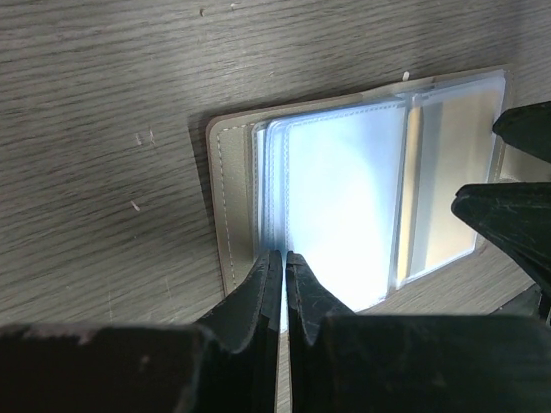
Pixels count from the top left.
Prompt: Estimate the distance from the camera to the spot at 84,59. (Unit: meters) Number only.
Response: 0.103

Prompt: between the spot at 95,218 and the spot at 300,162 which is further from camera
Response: spot at 300,162

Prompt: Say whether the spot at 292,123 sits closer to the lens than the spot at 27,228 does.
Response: no

